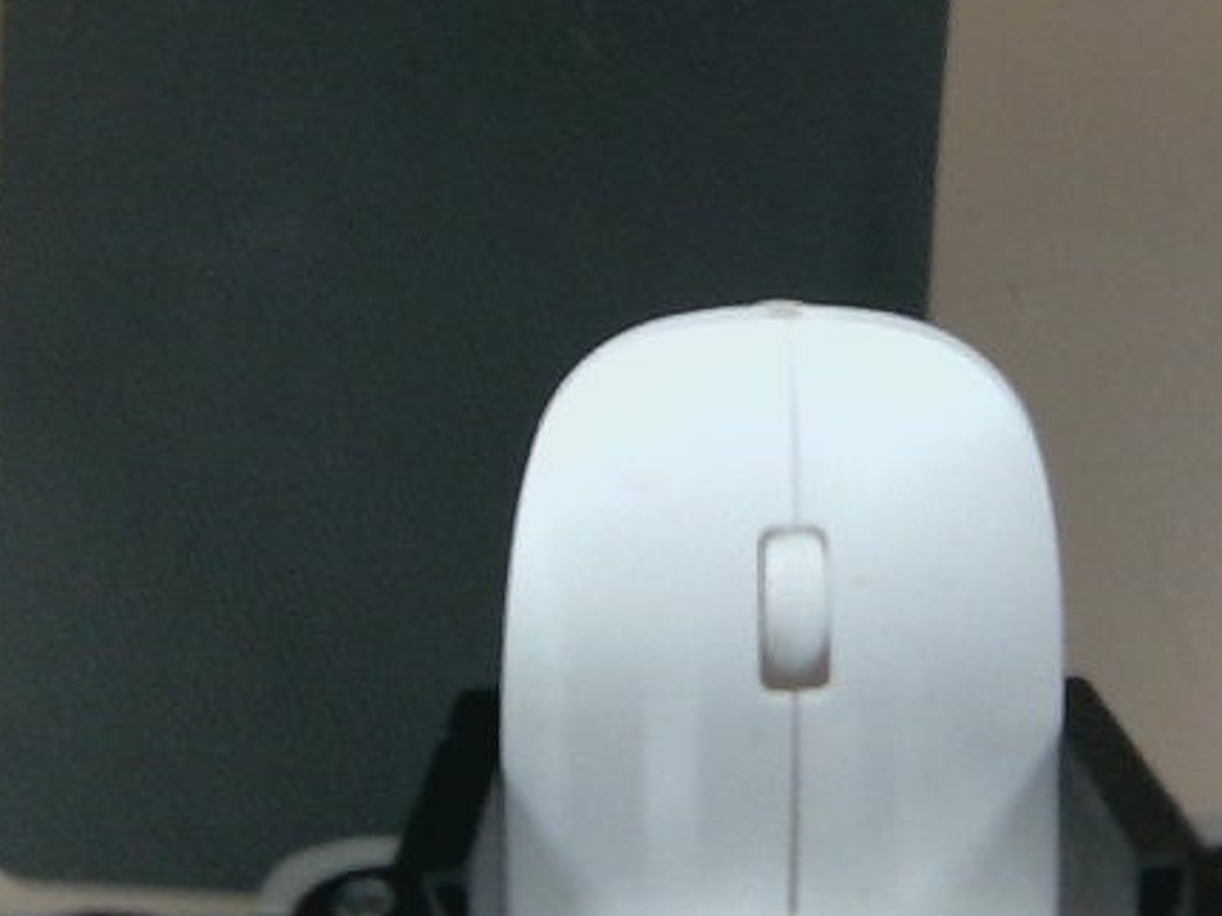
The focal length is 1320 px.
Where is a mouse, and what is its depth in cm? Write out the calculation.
Position in the image: (783, 616)
Edges: (506, 628), (1058, 628)
Size in pixels = 1058 - 506 = 552 px
True size ≈ 6.1 cm
Depth = focal length × true size / size in pixels = 1320 × 6.1 / 552 = 14.6 cm
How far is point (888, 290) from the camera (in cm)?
23.4
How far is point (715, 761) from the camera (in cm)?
14.5
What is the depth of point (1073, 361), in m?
0.236
